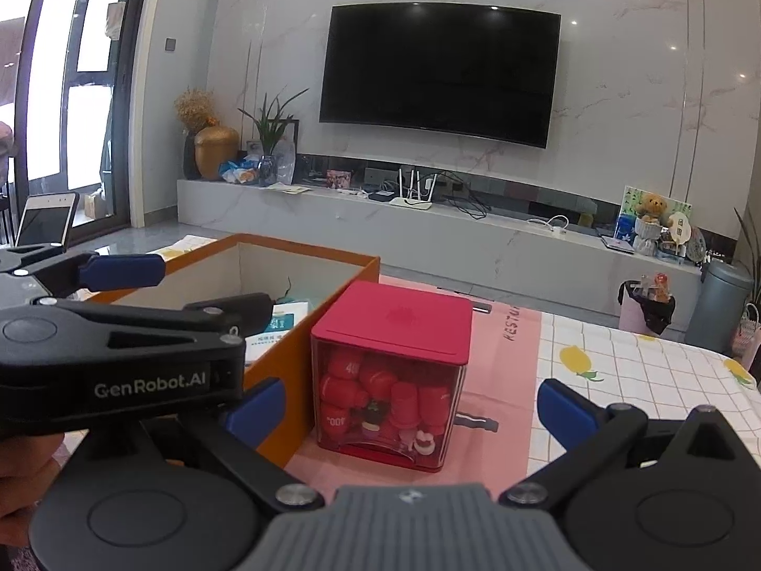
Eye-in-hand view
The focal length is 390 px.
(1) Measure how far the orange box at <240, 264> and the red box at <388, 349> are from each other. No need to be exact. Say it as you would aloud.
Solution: Thirty-two centimetres
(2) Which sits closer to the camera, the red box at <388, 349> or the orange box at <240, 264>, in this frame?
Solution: The red box
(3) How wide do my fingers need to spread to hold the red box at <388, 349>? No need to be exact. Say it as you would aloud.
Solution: Eleven centimetres
